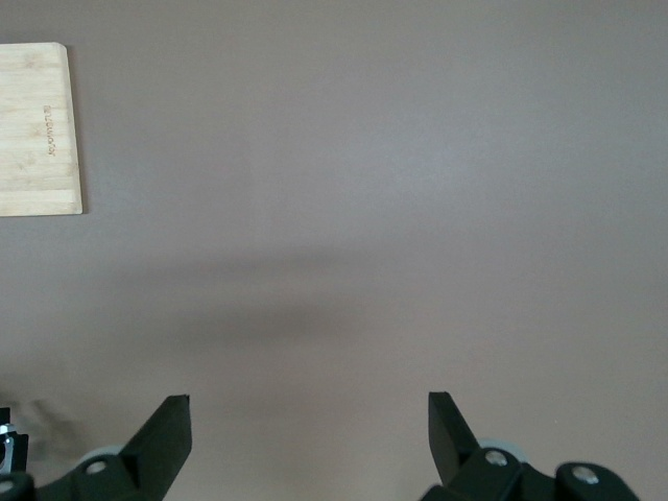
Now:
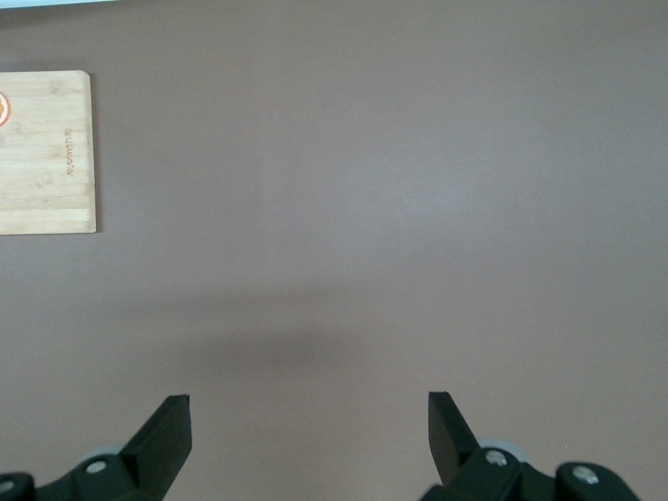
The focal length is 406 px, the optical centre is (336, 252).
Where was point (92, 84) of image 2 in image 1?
[69, 57]
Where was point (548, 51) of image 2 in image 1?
[549, 18]
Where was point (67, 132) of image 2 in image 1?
[46, 109]
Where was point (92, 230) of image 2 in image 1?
[78, 211]
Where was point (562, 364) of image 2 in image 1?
[554, 342]
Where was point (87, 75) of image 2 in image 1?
[63, 48]
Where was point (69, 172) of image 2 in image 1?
[51, 152]
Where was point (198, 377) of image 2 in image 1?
[192, 357]
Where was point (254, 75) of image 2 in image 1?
[239, 47]
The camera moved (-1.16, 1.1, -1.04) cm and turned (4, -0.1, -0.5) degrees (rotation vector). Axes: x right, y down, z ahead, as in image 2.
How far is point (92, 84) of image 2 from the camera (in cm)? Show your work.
In image 1: (69, 57)
Lens distortion: small
With the camera's turn undone = (69, 57) rotated by (-4, 0.1, 0.5) degrees = (80, 89)
Disparity in x = 80 - 92 = -12 px
Pixels from centre = 80 - 336 = -256 px
Depth = (focal length * move right - pixels from centre * move ahead) / disparity = (406 * (-1.16) - (-256) * (-1.04)) / (-12) = (-470.96 - 266.24) / (-12) = -737.2 / (-12) = 61.4 cm
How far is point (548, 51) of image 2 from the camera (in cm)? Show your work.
In image 1: (549, 18)
Lens distortion: small
With the camera's turn undone = (549, 18) rotated by (-4, 0.1, 0.5) degrees = (544, 56)
Disparity in y = 56 - 51 = 5 px, too small to triangulate
Depth by eye: about 57.1 cm
